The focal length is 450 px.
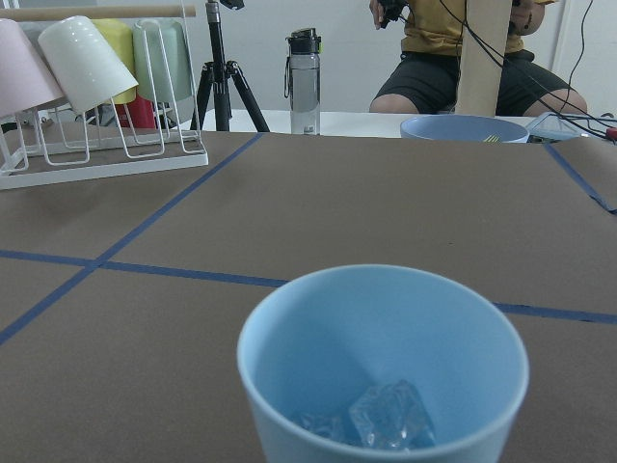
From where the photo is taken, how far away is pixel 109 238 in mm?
375

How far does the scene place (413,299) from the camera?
148 millimetres

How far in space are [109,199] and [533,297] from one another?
1.285ft

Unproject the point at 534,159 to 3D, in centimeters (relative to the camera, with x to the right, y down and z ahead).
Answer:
(27.5, -9.1, 54.6)

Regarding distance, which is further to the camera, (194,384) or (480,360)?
(194,384)

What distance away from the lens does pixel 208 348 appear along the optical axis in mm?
252

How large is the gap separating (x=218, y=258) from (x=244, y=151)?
0.938 feet

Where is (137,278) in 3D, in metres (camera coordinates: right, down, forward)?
(-0.122, 0.032, 0.320)

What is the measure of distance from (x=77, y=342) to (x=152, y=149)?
382 millimetres

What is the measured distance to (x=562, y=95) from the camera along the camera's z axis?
4.098 feet

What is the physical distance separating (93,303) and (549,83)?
1.398 meters

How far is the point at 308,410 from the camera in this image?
15.7cm

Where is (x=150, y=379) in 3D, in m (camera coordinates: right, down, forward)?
(-0.082, 0.075, 0.231)

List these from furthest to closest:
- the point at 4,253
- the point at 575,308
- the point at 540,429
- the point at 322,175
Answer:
the point at 322,175
the point at 4,253
the point at 575,308
the point at 540,429

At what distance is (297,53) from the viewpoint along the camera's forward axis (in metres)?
0.943

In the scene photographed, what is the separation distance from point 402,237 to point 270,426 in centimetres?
27.8

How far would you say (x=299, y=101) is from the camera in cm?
98.7

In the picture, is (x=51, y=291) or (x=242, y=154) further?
(x=242, y=154)

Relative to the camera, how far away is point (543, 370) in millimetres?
231

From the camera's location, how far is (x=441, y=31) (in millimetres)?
1488

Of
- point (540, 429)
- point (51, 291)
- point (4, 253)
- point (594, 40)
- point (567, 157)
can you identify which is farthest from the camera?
point (594, 40)

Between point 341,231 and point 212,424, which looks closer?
point 212,424

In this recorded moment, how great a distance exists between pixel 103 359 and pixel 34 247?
0.171 m
